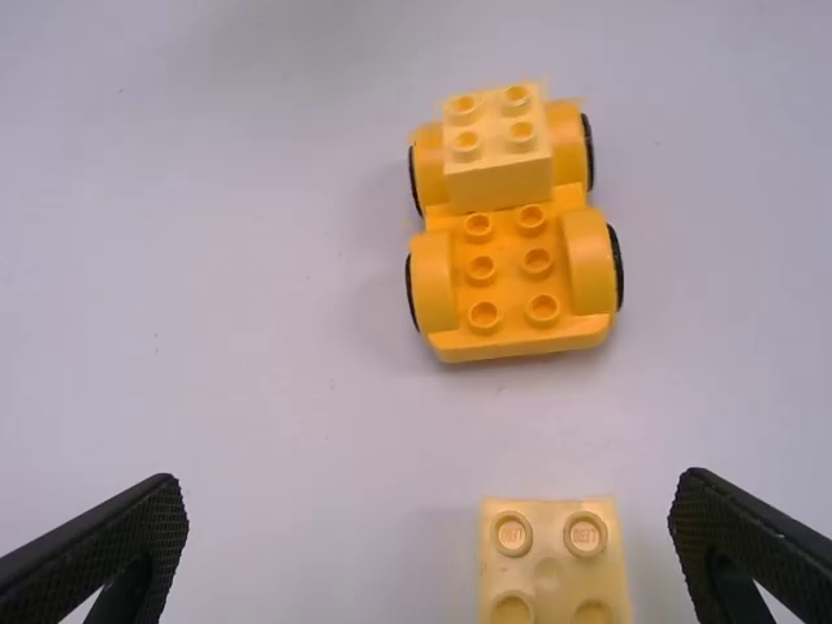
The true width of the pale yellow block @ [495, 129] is 3.1cm.
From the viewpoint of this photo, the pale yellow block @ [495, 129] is 15.6cm away.
